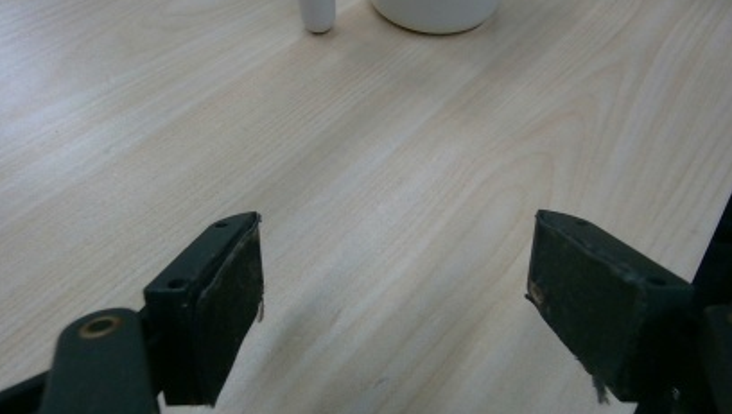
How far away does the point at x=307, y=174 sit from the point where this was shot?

15.1 cm or so.

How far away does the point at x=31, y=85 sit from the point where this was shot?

17.4 cm or so.

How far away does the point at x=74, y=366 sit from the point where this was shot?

5.4 cm or so.

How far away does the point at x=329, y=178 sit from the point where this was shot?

15.0 cm or so.

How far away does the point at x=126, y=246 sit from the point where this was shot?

13.4 cm or so.

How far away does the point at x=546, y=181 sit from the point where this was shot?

15.1 cm or so.

